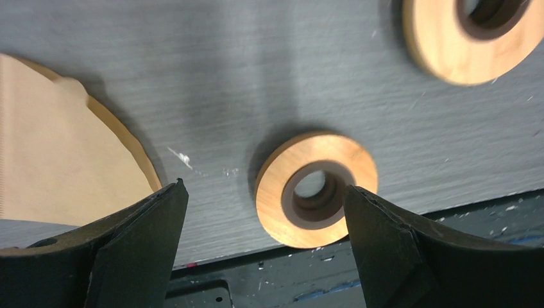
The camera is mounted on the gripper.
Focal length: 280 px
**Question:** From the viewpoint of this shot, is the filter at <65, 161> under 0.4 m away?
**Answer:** Yes.

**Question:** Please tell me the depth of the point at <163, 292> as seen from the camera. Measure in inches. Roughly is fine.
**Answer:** Approx. 5 in.

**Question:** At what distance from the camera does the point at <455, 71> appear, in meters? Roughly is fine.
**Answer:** Approx. 0.20 m.

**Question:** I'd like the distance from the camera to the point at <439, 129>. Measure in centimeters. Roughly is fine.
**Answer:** Approx. 25 cm.

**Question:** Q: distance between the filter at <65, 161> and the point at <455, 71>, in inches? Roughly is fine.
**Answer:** Approx. 11 in.

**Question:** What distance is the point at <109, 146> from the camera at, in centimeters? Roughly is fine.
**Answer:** Approx. 17 cm.

